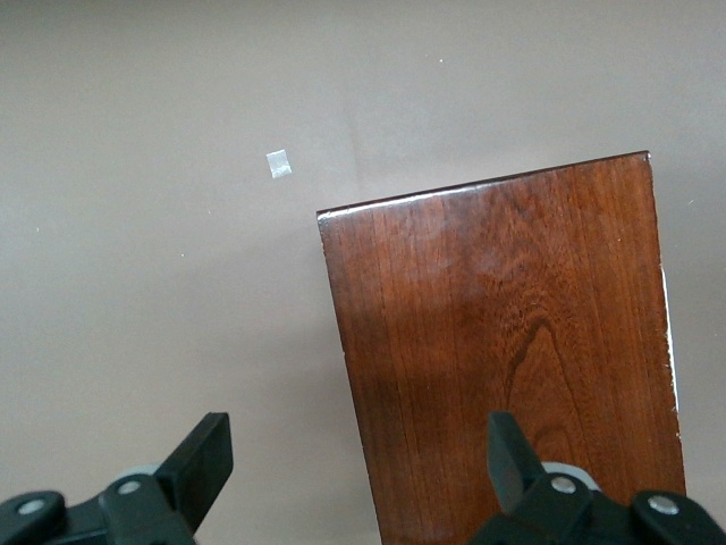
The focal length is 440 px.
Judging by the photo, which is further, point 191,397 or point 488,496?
point 191,397

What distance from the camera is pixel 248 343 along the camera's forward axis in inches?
22.04

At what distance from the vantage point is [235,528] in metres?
0.588

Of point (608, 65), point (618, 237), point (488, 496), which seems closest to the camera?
point (618, 237)

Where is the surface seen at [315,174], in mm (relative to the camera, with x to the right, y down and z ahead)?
(-62, -126, 535)

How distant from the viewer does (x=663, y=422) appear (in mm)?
352

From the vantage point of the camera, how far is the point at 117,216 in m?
0.542

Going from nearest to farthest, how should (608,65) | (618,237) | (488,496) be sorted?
(618,237) < (488,496) < (608,65)

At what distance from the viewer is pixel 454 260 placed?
1.104ft

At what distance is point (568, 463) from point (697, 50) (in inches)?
19.73

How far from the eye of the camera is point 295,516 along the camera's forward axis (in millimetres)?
585

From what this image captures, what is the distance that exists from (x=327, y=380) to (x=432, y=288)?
0.276 metres

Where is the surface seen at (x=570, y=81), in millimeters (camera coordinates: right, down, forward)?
(243, -234, 520)

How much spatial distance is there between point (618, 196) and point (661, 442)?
202 mm

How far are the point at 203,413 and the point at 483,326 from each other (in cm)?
40.5

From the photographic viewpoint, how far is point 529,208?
332mm

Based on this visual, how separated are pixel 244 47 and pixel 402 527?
1.754ft

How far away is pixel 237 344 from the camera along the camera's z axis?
560 millimetres

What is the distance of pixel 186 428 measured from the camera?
573 millimetres

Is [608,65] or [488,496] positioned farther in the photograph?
[608,65]

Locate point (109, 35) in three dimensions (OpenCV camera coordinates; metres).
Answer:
(-0.306, -0.287, 0.518)

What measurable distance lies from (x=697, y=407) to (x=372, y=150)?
53.2 cm

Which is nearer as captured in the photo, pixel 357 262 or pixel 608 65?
pixel 357 262
